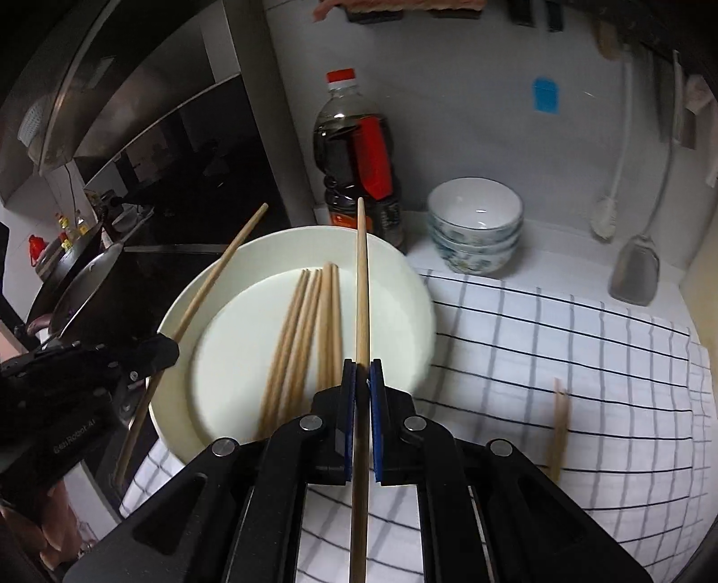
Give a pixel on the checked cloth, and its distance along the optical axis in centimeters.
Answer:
(561,359), 23.7 centimeters

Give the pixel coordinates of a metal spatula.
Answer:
(637, 274)

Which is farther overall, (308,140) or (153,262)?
(153,262)

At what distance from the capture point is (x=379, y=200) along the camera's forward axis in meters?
0.30

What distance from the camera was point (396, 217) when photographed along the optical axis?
33.1cm

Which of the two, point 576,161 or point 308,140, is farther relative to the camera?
point 308,140

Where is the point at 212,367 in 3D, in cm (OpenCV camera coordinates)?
(-16.7, 7.0, 27.6)

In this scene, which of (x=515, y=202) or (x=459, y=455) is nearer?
(x=459, y=455)

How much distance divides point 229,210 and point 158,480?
1.353ft

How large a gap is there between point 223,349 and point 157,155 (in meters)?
0.41

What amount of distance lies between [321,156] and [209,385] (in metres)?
0.28

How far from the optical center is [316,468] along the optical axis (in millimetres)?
63

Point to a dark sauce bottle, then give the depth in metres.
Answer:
(355, 162), 0.279 metres

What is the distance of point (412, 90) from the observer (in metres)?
0.27

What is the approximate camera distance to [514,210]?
26.3 cm

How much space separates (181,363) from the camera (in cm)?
27.1

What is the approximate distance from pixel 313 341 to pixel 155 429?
241 millimetres

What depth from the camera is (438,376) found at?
0.26 metres

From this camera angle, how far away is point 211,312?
324 mm

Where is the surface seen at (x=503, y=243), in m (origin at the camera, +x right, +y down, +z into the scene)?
(0.157, -0.068, 0.270)
